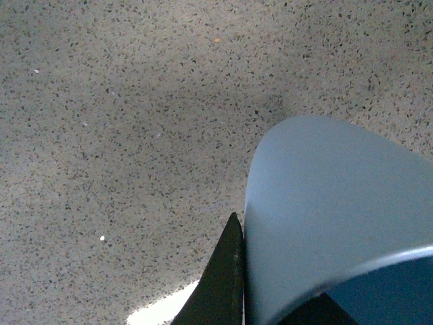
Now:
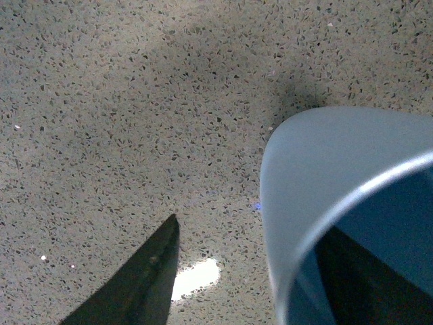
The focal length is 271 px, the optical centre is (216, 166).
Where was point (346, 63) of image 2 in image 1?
[365, 60]
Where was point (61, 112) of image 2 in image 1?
[122, 110]
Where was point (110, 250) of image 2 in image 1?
[160, 230]
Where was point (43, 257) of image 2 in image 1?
[102, 238]
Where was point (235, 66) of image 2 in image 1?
[270, 66]
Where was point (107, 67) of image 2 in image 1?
[161, 71]
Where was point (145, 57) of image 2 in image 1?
[194, 61]
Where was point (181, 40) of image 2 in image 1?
[224, 46]
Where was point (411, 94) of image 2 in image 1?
[424, 84]
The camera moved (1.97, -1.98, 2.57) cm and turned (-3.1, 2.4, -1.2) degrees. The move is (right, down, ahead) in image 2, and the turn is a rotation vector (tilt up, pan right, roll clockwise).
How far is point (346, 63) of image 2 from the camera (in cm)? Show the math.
Same point in image 1: (365, 60)
Lens distortion: small
Corrected for the turn = (365, 60) rotated by (3.1, -2.4, 1.2) degrees = (356, 48)
Shift in y = 48 - 63 = -15 px
Pixels from centre = 48 - 166 = -118 px
Depth = (focal length * move down - pixels from centre * move ahead) / shift = (271 * (-1.98) - (-118) * 2.57) / (-15) = (-536.58 - (-303.26)) / (-15) = -233.32 / (-15) = 15.6 cm
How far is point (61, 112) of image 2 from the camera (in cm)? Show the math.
Same point in image 1: (122, 110)
Lens distortion: small
Corrected for the turn = (122, 110) rotated by (3.1, -2.4, 1.2) degrees = (109, 91)
Shift in x = 109 - 61 = 48 px
Pixels from centre = 109 - 216 = -107 px
Depth = (focal length * move right - pixels from centre * move ahead) / shift = (271 * 1.97 - (-107) * 2.57) / 48 = (533.87 - (-274.99)) / 48 = 808.86 / 48 = 16.9 cm
